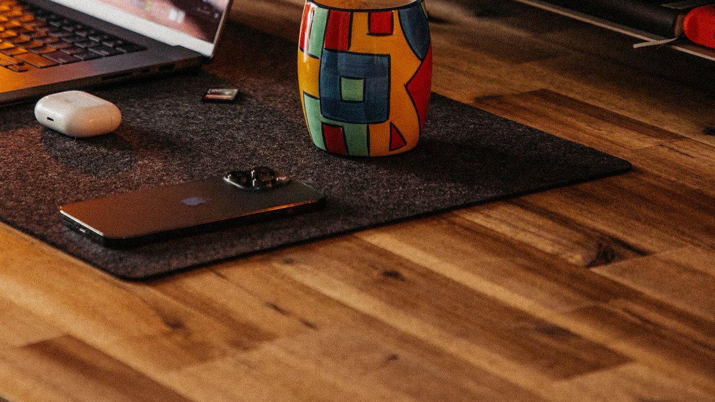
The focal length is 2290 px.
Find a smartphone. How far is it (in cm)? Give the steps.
Position in the image: (189, 208)
Edge pixels: (65, 222), (321, 193)
Size in the image = √((321 - 65)² + (222 - 193)²) = 258 px
Actual size ≈ 14.2 cm
Depth = focal length × actual size / size in the image = 2290 × 14.2 / 258 = 126.0 cm
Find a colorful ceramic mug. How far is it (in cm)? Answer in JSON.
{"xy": [364, 68], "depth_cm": 131.7}
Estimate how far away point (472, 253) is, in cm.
123.8
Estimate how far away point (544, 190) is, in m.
1.316
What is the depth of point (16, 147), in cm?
134.1
